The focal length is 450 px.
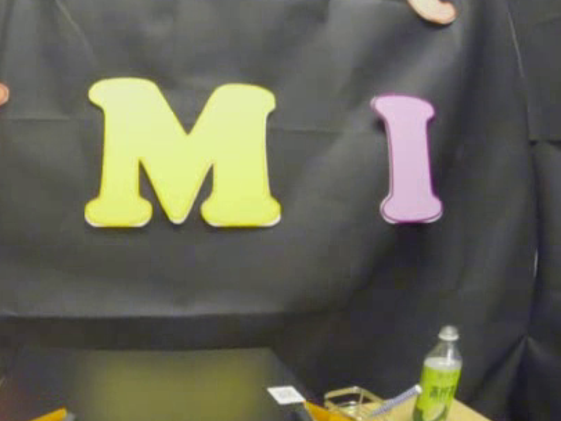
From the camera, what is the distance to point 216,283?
0.729 m

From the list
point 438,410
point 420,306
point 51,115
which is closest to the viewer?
point 438,410

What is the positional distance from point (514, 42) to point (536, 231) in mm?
598

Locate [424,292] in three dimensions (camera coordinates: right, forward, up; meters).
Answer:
(0.309, 0.909, -0.188)

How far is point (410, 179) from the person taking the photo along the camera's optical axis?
0.896m

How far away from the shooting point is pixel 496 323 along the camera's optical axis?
0.983 m

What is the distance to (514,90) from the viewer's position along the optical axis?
3.474 ft

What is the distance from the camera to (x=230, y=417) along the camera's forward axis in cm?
34.2

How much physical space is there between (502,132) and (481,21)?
0.360m

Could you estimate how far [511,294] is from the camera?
1001mm

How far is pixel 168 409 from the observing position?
345 mm

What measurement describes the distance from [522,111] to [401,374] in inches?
31.99

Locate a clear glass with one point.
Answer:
[356, 406]

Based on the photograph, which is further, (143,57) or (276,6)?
(276,6)

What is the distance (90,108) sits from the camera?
2.337 feet

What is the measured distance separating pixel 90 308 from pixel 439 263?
0.702 m

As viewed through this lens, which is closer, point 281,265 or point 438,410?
point 438,410

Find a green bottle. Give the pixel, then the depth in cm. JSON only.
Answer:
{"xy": [437, 384], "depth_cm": 58.5}

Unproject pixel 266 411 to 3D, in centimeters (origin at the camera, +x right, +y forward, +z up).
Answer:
(-0.5, 35.8, -19.8)
